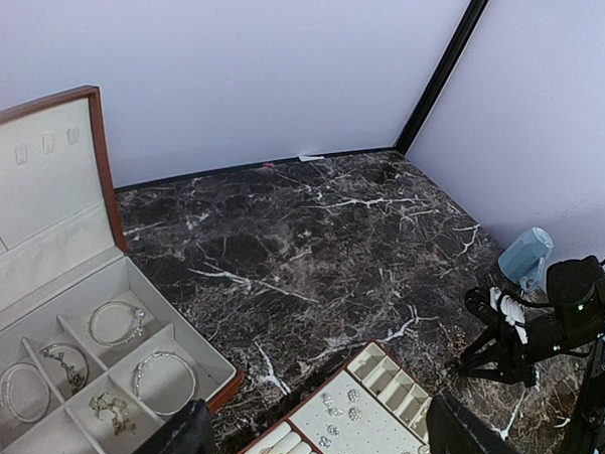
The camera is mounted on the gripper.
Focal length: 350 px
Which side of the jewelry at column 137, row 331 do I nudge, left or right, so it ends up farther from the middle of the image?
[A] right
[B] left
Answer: [A]
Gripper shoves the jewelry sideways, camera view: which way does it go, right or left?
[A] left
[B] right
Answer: [A]
